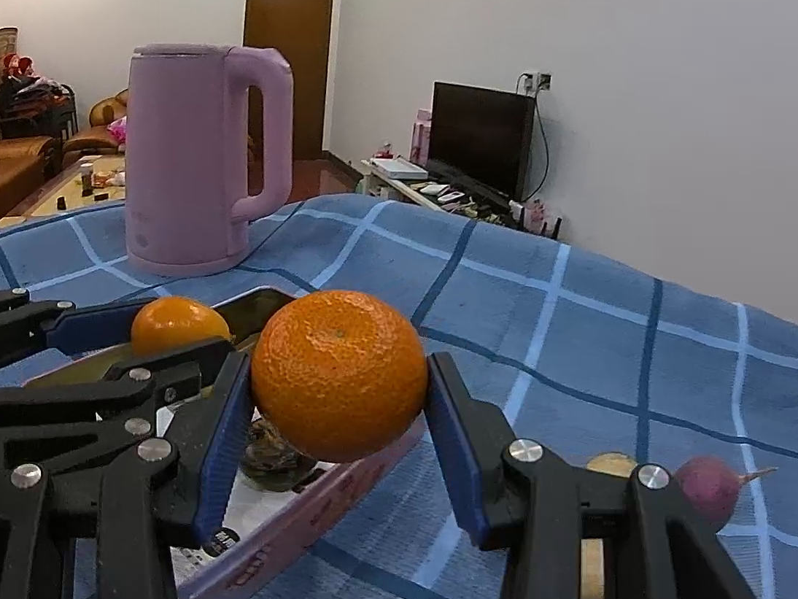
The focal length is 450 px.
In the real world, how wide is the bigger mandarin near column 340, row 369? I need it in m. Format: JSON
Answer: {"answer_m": 0.044}
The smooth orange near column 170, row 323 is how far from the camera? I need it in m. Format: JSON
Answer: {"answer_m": 0.167}
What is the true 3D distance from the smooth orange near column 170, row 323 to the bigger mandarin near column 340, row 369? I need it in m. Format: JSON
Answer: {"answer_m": 0.094}
